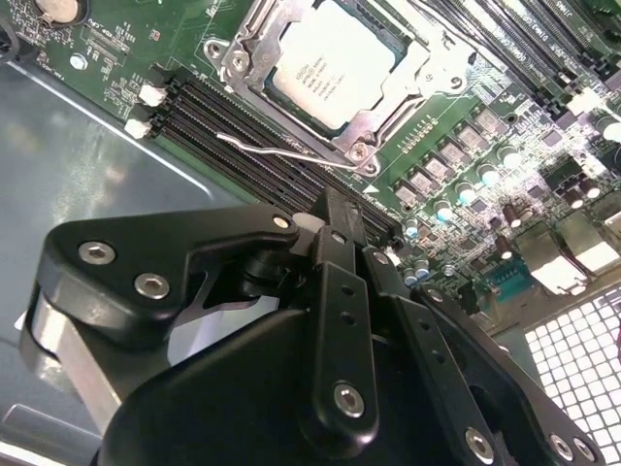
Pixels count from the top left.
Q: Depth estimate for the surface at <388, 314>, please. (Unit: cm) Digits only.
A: 9.9
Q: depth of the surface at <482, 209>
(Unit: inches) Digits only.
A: 8.2
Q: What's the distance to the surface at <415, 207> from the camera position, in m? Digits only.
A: 0.214
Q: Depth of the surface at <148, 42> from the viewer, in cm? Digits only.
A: 17.8
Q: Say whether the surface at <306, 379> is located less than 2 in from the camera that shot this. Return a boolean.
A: false
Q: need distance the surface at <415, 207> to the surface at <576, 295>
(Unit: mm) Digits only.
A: 93
